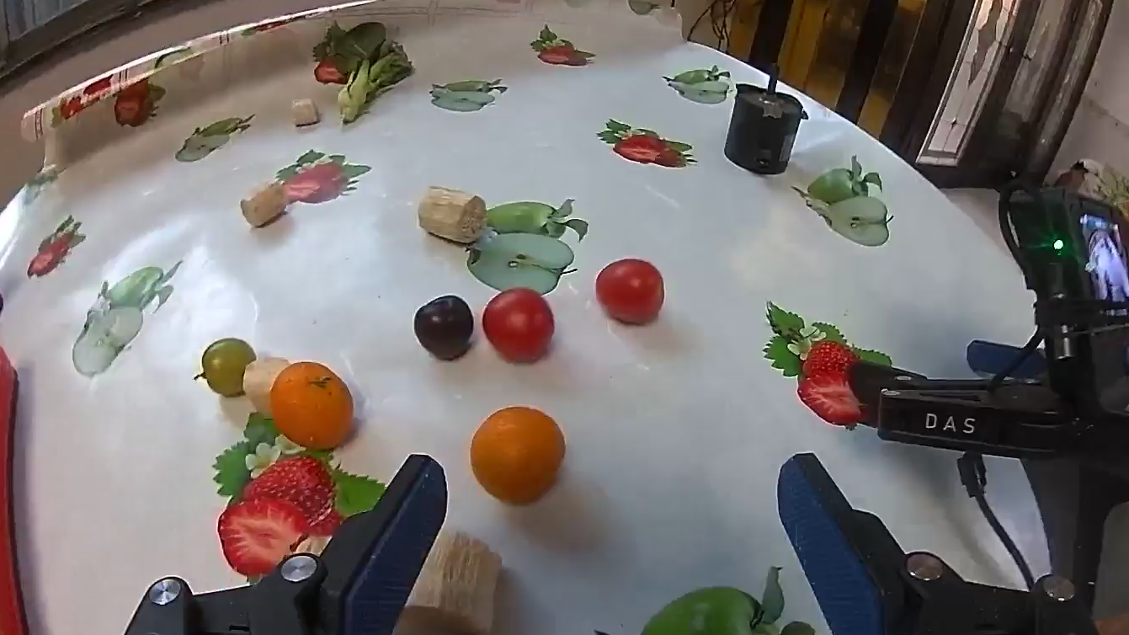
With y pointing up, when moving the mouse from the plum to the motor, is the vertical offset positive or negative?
positive
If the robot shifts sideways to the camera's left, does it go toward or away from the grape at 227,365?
toward
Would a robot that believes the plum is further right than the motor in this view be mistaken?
yes
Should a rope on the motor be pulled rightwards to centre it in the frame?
no
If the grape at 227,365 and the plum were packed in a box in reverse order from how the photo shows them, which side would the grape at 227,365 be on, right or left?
right
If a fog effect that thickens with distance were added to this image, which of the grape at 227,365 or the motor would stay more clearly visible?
the grape
